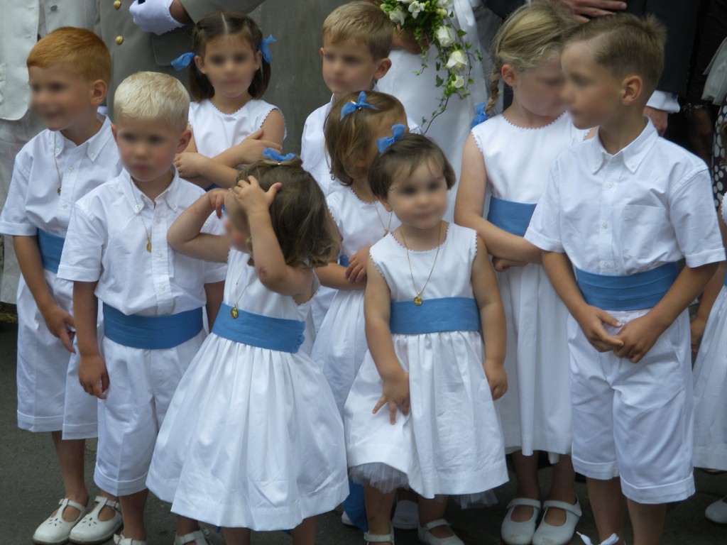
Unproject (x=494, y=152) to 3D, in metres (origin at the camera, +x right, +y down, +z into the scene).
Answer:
(0.46, -0.42, 3.44)

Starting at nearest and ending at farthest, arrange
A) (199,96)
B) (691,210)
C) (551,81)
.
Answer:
(691,210)
(551,81)
(199,96)

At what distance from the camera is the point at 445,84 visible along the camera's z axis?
4.15m

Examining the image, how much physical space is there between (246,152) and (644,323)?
1725 millimetres

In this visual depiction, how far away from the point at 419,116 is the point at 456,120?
18 cm

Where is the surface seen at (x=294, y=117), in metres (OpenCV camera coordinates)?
(-0.43, -0.98, 6.24)

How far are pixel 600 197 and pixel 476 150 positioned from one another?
66cm

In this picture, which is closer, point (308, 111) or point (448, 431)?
point (448, 431)

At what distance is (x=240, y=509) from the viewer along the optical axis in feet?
9.59

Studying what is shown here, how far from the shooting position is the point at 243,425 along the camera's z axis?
2.94m

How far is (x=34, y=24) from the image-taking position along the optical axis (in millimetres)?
4719

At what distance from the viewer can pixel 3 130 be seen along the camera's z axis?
15.9 feet

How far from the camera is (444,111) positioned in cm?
425

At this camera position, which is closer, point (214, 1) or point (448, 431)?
point (448, 431)

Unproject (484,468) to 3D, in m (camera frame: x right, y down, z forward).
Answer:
(0.39, 0.63, 3.15)

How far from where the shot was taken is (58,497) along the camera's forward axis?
3.96 metres

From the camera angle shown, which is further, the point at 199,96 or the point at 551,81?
the point at 199,96

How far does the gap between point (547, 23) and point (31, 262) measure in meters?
2.04

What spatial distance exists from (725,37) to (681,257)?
1847 millimetres

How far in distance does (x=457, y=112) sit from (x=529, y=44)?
97 cm

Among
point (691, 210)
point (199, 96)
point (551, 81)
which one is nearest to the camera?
point (691, 210)

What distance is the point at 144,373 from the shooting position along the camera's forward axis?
3309mm

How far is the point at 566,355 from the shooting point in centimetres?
337
